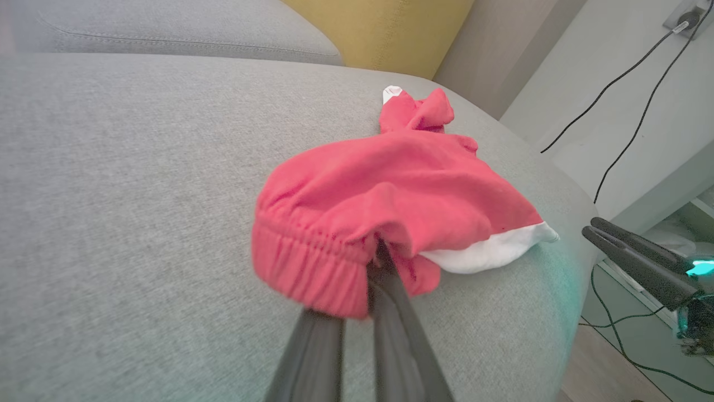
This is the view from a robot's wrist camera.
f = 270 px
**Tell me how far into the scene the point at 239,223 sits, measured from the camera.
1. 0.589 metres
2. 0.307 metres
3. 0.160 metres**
3.

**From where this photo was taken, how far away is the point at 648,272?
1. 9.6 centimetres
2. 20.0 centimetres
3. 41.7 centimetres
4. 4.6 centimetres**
2.

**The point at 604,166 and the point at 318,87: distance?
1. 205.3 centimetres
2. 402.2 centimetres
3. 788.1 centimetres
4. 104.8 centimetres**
4.

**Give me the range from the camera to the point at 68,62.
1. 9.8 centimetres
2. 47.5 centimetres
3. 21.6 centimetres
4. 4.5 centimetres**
3.

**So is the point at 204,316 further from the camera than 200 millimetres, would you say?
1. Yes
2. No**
2.

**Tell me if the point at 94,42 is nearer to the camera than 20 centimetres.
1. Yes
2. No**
2.

